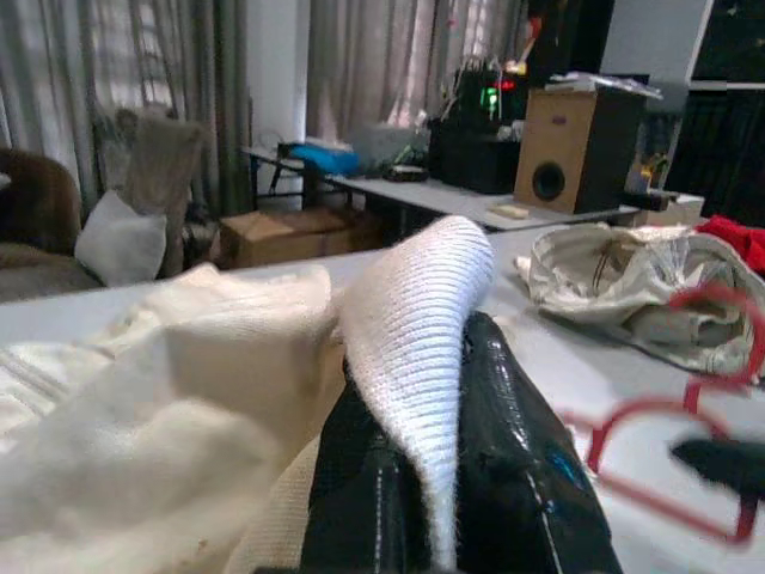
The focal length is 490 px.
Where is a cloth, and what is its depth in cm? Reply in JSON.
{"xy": [599, 275], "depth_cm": 69.7}
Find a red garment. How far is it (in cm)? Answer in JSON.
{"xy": [747, 239], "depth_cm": 59.3}
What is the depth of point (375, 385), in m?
0.063
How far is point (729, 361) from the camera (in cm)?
54.1
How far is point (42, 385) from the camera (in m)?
0.328
